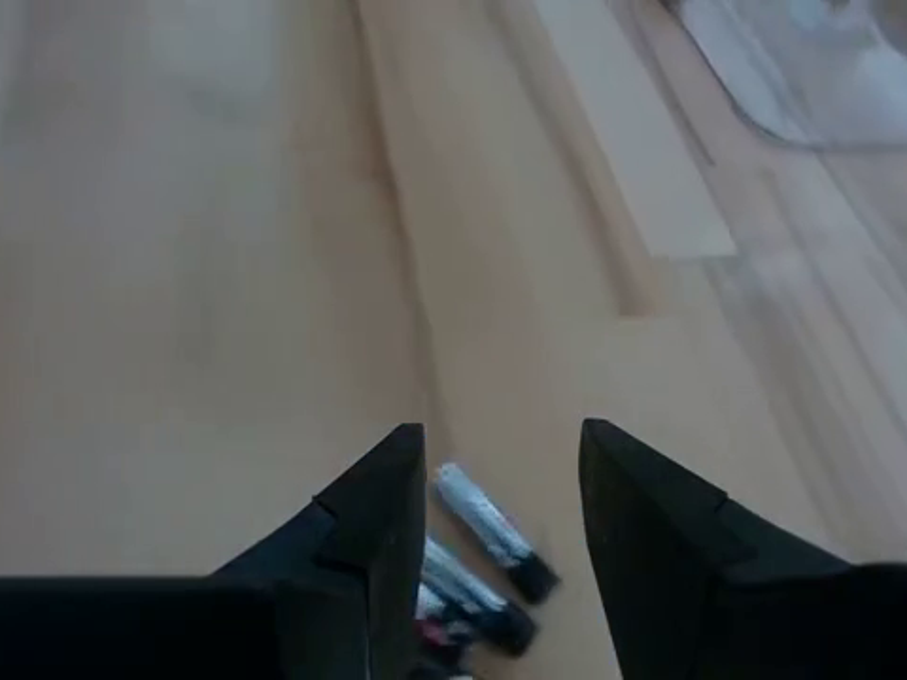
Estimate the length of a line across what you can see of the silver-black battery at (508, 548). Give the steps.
Actual size ≈ 4.3 cm
Endpoints: (438, 469), (548, 594)
Apparent size = √((548 - 438)² + (594 - 469)²) = 167 px
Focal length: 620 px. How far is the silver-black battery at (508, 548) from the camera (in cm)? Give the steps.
Depth = focal length · actual size / apparent size = 620 · 4.3 / 167 = 16.0 cm
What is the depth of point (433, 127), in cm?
25.3
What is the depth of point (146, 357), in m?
0.179
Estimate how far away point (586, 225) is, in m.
0.239
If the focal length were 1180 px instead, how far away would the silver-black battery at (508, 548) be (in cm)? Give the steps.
Depth = focal length · actual size / apparent size = 1180 · 4.3 / 167 = 30.4 cm
